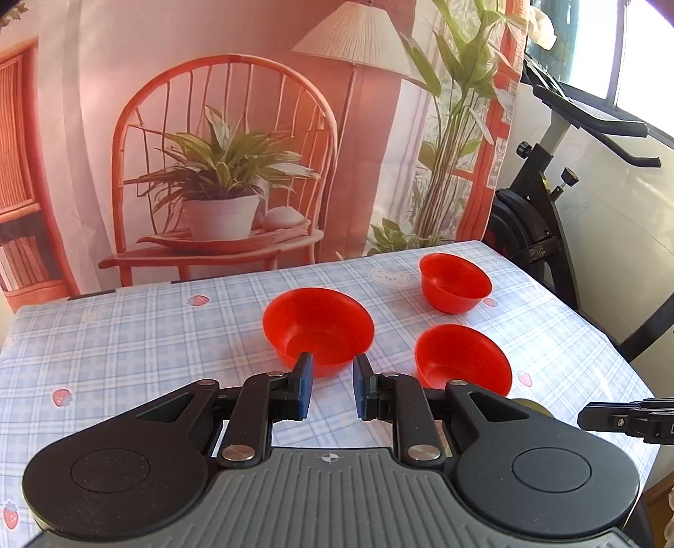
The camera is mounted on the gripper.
Tell which is farther away: the surface at [426, 261] or the surface at [303, 181]. The surface at [303, 181].
Can you tell if the surface at [126, 135] is more than 60 cm away from the camera? Write 1 for yes and 0 for no. 0
what depth is the surface at [99, 434] at 5.3 cm.
I need to know if the surface at [404, 179] is closer than 40 cm to the camera. Write 1 for yes and 0 for no. 0
what's the real distance the surface at [303, 181] to the surface at [404, 179] 23.7 cm.
What distance is the surface at [228, 315] from the camera at? 38.2 cm.
Q: distance between the surface at [426, 261] and the surface at [99, 434]? 45.9 cm.
please estimate depth for the surface at [389, 321] 41.2 cm.
